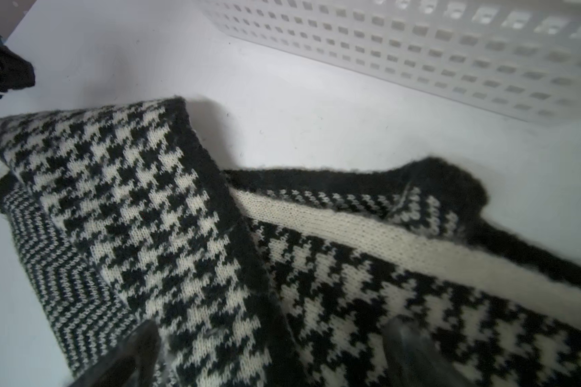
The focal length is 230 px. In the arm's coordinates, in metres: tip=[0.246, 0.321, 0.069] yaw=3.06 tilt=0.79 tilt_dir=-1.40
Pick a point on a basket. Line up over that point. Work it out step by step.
Basket: at (503, 56)
Spot straight below the gripper: (286, 314)
Error right in the image ≈ 0.111 m
Error up in the image ≈ 0.111 m
Image right, in the arm's axes = (cos(yaw), sin(yaw)) = (cos(3.06), sin(3.06)) = (-0.997, 0.082)
Image up, in the arm's axes = (-sin(yaw), cos(yaw)) = (-0.082, -0.997)
Move = error right * image right + error up * image up = 0.111 * (-0.997, 0.082) + 0.111 * (-0.082, -0.997) = (-0.120, -0.102) m
New position = tip + move = (0.246, 0.321) + (-0.120, -0.102) = (0.126, 0.219) m
Distance to move = sqrt((-0.120)^2 + (-0.102)^2) = 0.157 m
Lined up before moving (within 0.02 m)? 0.157 >= 0.02, so no
